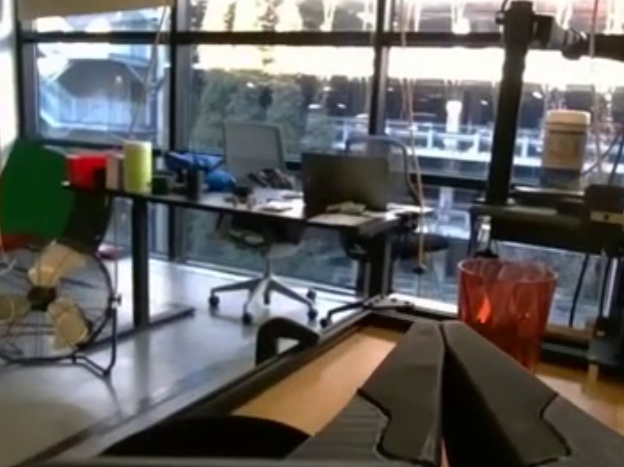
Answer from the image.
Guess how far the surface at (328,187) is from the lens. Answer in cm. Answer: 266.0 cm or so.
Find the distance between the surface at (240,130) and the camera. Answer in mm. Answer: Depth: 3539 mm.
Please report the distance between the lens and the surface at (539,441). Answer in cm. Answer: It's about 6.0 cm away.
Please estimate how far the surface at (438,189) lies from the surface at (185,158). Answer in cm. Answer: ~154.3 cm
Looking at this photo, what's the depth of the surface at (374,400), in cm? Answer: 7.1 cm or so.
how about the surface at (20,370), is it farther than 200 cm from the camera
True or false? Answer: true
